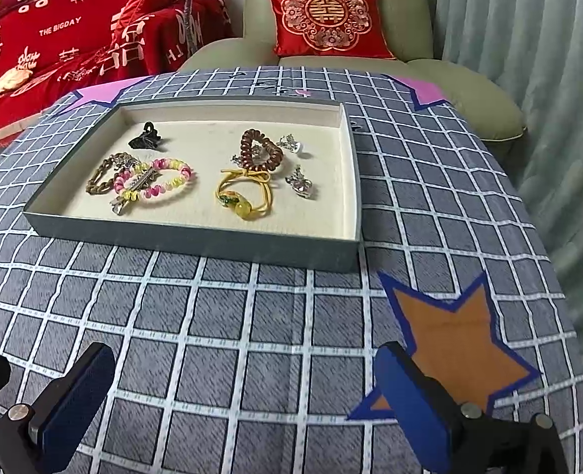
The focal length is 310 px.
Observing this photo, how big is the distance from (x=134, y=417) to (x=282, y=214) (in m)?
0.186

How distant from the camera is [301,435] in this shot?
0.479 feet

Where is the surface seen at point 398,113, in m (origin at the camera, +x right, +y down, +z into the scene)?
(0.158, -0.176, 0.403)

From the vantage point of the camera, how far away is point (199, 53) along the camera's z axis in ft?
2.453

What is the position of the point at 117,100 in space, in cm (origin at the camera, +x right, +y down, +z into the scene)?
(-28.3, -23.8, 42.6)

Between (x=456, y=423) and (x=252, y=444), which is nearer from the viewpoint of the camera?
(x=456, y=423)

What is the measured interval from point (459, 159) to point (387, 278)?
22.5 centimetres

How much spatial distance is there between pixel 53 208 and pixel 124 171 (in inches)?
3.38

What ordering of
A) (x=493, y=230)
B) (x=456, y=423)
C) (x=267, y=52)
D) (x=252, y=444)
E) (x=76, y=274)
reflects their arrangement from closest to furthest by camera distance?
(x=456, y=423) → (x=252, y=444) → (x=76, y=274) → (x=493, y=230) → (x=267, y=52)

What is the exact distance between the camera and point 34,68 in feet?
3.629

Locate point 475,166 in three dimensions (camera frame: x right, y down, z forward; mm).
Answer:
(232, -90, 330)

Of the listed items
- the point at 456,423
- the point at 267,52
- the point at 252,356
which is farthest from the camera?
the point at 267,52

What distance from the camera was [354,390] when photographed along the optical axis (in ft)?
0.543

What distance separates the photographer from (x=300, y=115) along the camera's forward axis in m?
0.344

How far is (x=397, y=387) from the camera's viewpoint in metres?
0.090

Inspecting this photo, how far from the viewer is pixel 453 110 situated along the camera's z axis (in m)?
0.427

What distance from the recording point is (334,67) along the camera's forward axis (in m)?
0.828

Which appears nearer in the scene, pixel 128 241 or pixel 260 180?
pixel 128 241

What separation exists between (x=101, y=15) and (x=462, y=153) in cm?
169.5

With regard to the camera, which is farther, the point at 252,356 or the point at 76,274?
the point at 76,274

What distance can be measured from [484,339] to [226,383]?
0.185 meters

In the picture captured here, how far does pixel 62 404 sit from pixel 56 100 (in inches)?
49.52

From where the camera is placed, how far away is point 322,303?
7.94 inches
